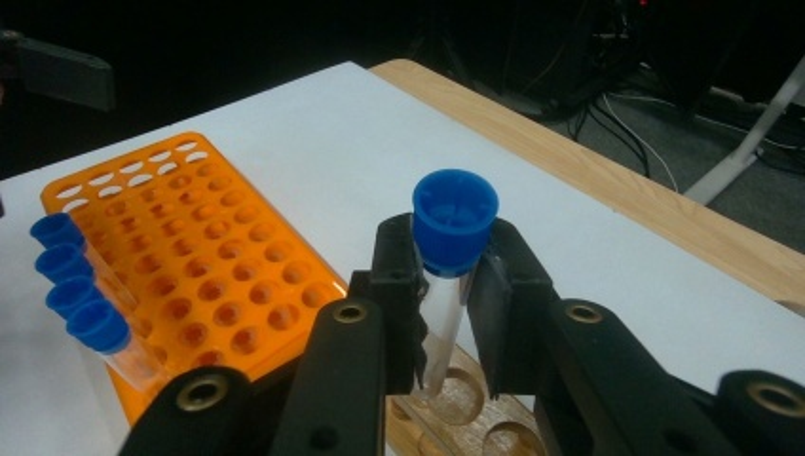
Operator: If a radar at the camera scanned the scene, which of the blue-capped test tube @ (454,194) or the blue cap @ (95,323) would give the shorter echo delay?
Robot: the blue-capped test tube
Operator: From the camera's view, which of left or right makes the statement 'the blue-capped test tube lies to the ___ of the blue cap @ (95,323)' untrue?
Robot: left
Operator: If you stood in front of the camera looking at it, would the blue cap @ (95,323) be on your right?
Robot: yes
